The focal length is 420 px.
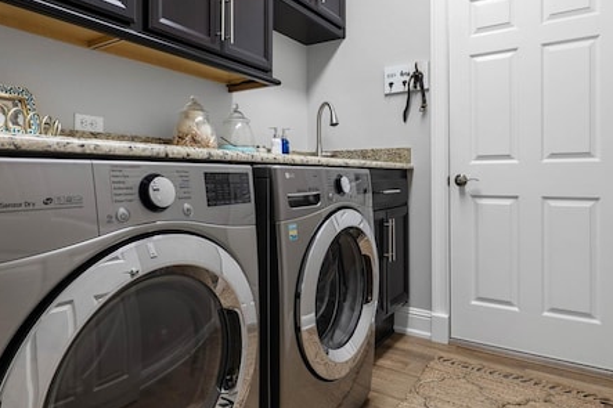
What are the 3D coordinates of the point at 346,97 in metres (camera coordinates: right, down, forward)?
(0.25, -0.68, 2.60)

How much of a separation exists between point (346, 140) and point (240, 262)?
173 centimetres

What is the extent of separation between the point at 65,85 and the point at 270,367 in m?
1.25

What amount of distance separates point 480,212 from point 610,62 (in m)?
0.90

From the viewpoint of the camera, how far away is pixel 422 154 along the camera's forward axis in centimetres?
235

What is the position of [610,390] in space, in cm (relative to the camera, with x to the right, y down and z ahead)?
(129, 79, 182)

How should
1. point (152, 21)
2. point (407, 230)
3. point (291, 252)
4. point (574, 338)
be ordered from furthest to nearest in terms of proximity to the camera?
1. point (407, 230)
2. point (574, 338)
3. point (152, 21)
4. point (291, 252)

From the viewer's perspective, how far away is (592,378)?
1.94 m

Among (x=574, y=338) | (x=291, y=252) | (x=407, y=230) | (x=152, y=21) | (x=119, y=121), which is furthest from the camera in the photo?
(x=407, y=230)

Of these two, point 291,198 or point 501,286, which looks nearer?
point 291,198

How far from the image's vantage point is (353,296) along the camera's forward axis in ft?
5.25

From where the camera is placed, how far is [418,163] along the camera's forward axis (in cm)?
237

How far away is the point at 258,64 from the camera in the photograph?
1.87 metres

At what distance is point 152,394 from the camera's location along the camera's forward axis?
918 millimetres

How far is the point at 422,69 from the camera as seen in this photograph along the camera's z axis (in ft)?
7.56

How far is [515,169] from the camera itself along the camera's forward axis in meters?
2.10

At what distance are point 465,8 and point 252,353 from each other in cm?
206

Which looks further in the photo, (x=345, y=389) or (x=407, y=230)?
(x=407, y=230)

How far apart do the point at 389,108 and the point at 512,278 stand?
3.71 feet

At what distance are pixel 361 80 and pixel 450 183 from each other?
2.71 feet

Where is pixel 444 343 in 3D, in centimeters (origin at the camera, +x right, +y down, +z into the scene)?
(75, 75, 230)

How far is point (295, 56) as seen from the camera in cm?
264

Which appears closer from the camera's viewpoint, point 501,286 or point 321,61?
point 501,286
